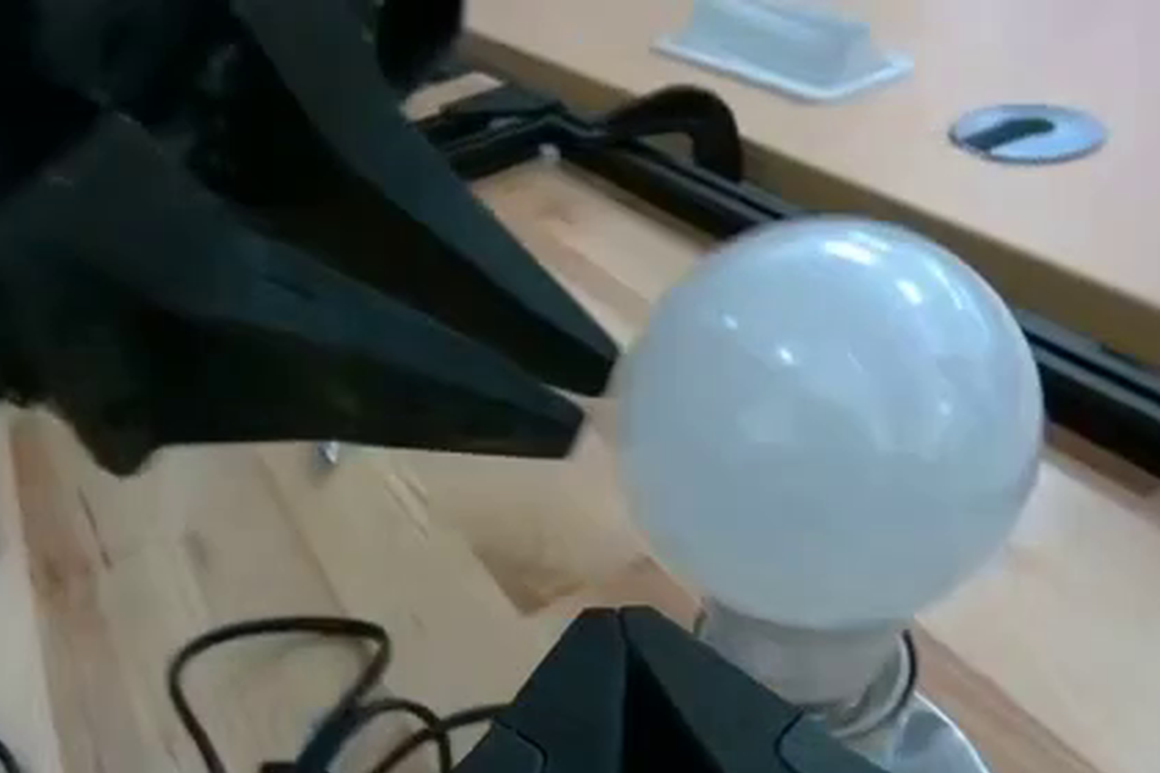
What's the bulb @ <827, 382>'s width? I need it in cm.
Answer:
5.4 cm
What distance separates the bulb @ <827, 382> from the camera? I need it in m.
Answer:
0.109 m
